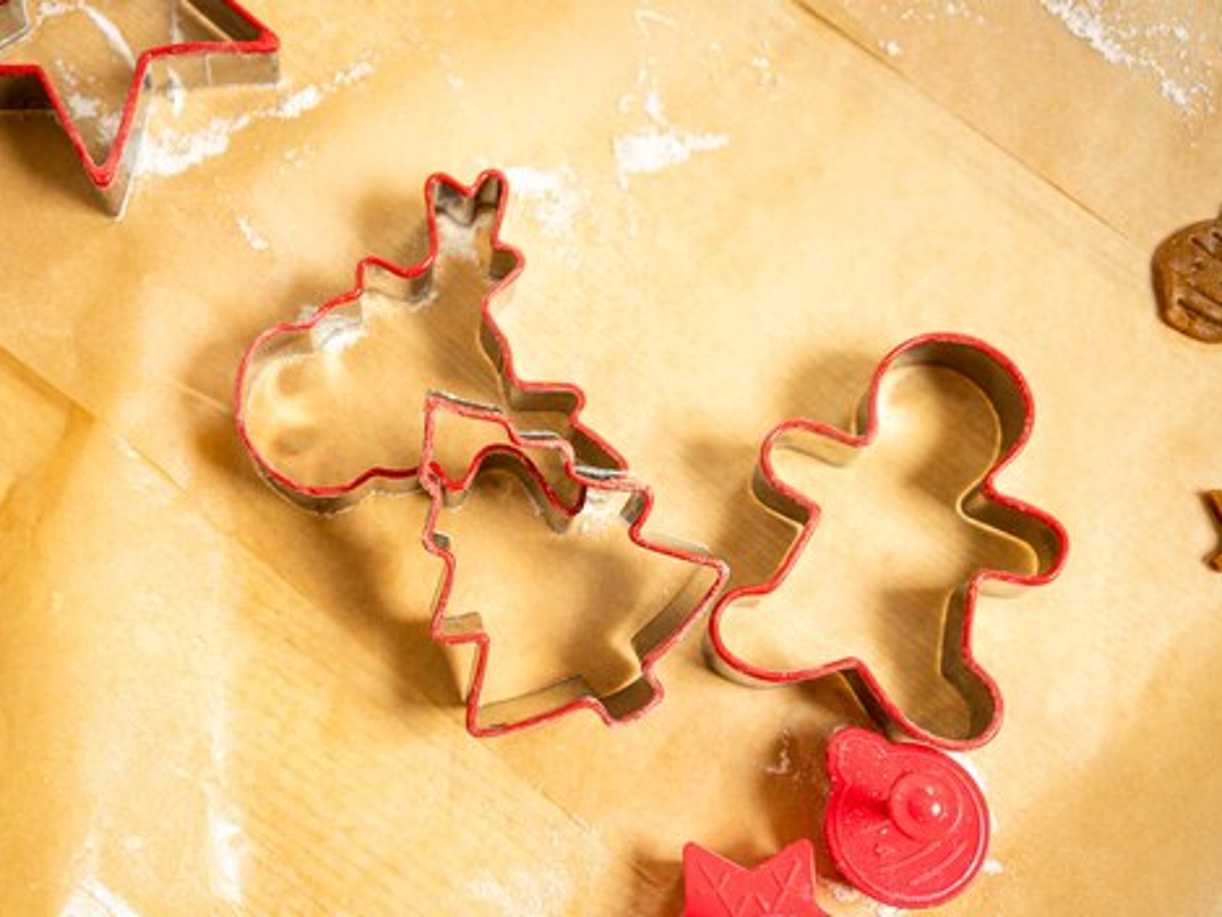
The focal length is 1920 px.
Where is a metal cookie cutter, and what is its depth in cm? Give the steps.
Location: (970, 506)
Edge pixels: (871, 715), (970, 339)
Apparent size = sqrt((970 - 871)**2 + (715 - 339)**2) = 389 px
Real size ~ 9.0 cm
Distance from the camera = focal length * real size / apparent size = 1920 * 9.0 / 389 = 44.4 cm
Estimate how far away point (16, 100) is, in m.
0.457
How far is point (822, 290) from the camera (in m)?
0.468
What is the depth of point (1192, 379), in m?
0.470
